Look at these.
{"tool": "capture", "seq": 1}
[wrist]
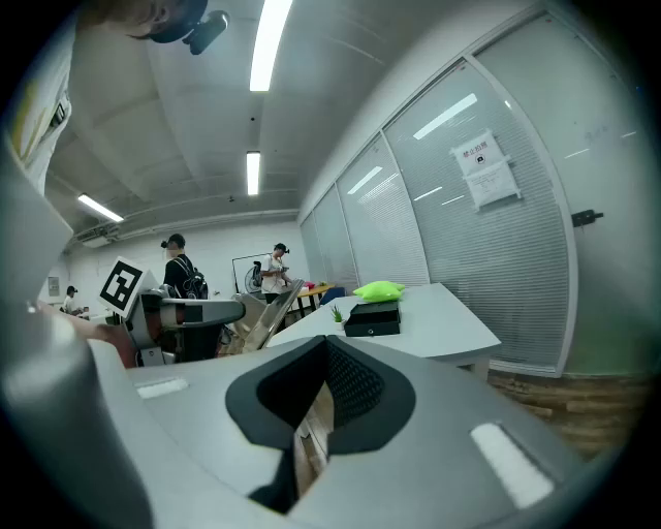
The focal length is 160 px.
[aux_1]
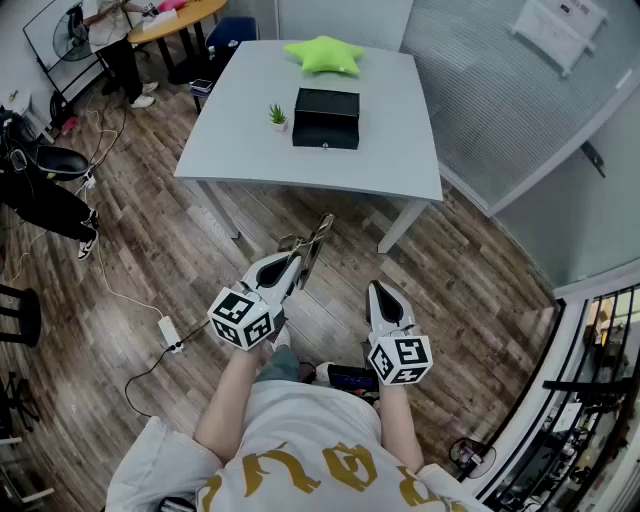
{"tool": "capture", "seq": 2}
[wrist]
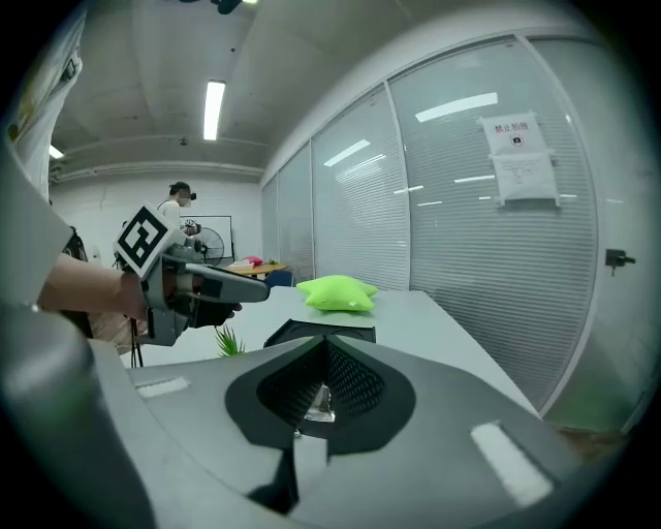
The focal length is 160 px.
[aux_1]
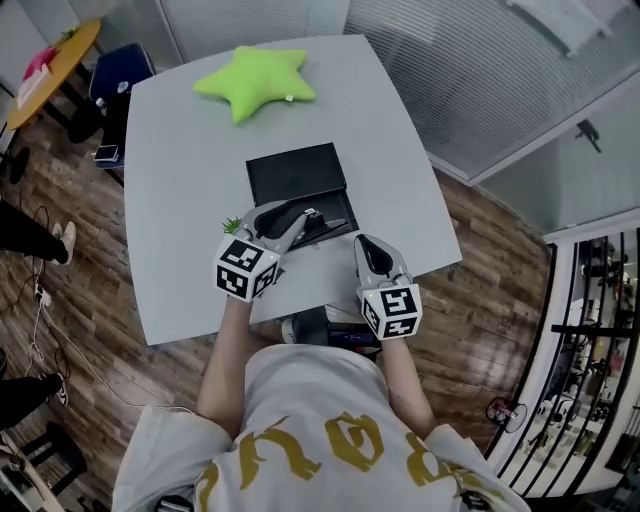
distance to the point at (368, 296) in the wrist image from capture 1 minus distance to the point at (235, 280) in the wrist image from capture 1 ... -7.7 ft
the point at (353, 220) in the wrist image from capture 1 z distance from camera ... 6.7 ft
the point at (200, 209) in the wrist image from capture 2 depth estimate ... 8.5 ft
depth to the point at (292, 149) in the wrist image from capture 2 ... 6.3 ft
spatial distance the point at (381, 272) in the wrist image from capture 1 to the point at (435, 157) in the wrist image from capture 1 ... 4.1 ft
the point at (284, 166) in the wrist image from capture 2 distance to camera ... 7.2 ft
